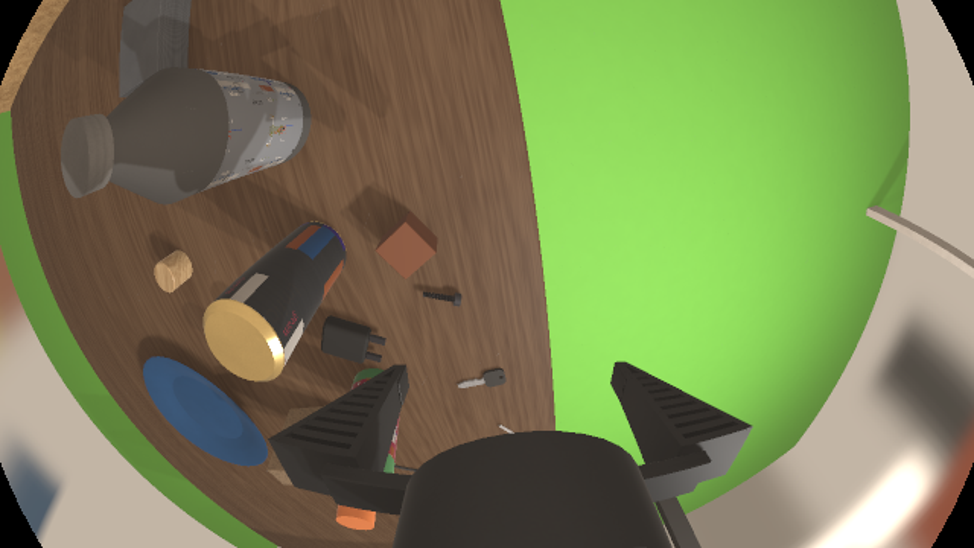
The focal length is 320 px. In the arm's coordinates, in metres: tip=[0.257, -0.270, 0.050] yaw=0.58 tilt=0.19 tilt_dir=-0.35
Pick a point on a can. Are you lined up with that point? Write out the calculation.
Can: at (274, 302)
Where the gripper would land: (482, 259)
Error right in the picture ≈ -0.117 m
Error up in the picture ≈ 0.033 m, ignoring height (the point only appears below the landing spot because of the viewpoint)
Picture right, in the arm's axes = (cos(yaw), sin(yaw)) = (cos(0.58), sin(0.58)) = (0.836, 0.548)
Picture up, in the arm's axes = (-sin(yaw), cos(yaw)) = (-0.548, 0.836)
Move = error right * picture right + error up * picture up = -0.117 * (0.836, 0.548) + 0.033 * (-0.548, 0.836) = (-0.116, -0.037) m
Goal = tip + move = (0.257, -0.270) + (-0.116, -0.037) = (0.141, -0.307) m
Distance to move = sqrt((-0.116)^2 + (-0.037)^2) = 0.122 m
Lined up (within 0.02 m)? 0.122 >= 0.02, so no
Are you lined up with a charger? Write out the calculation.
Charger: at (349, 340)
Where the gripper would land: (482, 259)
Error right in the picture ≈ -0.122 m
Error up in the picture ≈ -0.062 m
Picture right, in the arm's axes = (cos(yaw), sin(yaw)) = (cos(0.58), sin(0.58)) = (0.836, 0.548)
Picture up, in the arm's axes = (-sin(yaw), cos(yaw)) = (-0.548, 0.836)
Move = error right * picture right + error up * picture up = -0.122 * (0.836, 0.548) + (-0.062) * (-0.548, 0.836) = (-0.068, -0.119) m
Goal = tip + move = (0.257, -0.270) + (-0.068, -0.119) = (0.189, -0.389) m
Distance to move = sqrt((-0.068)^2 + (-0.119)^2) = 0.137 m
Lined up (within 0.02 m)? 0.137 >= 0.02, so no
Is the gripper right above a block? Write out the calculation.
Block: at (407, 245)
Where the gripper would land: (482, 259)
Error right in the picture ≈ -0.056 m
Error up in the picture ≈ 0.027 m
Picture right, in the arm's axes = (cos(yaw), sin(yaw)) = (cos(0.58), sin(0.58)) = (0.836, 0.548)
Picture up, in the arm's axes = (-sin(yaw), cos(yaw)) = (-0.548, 0.836)
Move = error right * picture right + error up * picture up = -0.056 * (0.836, 0.548) + 0.027 * (-0.548, 0.836) = (-0.062, -0.008) m
Goal = tip + move = (0.257, -0.270) + (-0.062, -0.008) = (0.195, -0.278) m
Distance to move = sqrt((-0.062)^2 + (-0.008)^2) = 0.063 m
Lined up (within 0.02 m)? 0.063 >= 0.02, so no
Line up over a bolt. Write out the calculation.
Bolt: at (445, 297)
Where the gripper would land: (482, 259)
Error right in the picture ≈ -0.033 m
Error up in the picture ≈ -0.030 m
Picture right, in the arm's axes = (cos(yaw), sin(yaw)) = (cos(0.58), sin(0.58)) = (0.836, 0.548)
Picture up, in the arm's axes = (-sin(yaw), cos(yaw)) = (-0.548, 0.836)
Move = error right * picture right + error up * picture up = -0.033 * (0.836, 0.548) + (-0.030) * (-0.548, 0.836) = (-0.011, -0.043) m
Goal = tip + move = (0.257, -0.270) + (-0.011, -0.043) = (0.246, -0.313) m
Distance to move = sqrt((-0.011)^2 + (-0.043)^2) = 0.044 m
Lined up to begin with (within 0.02 m)? 0.044 >= 0.02, so no
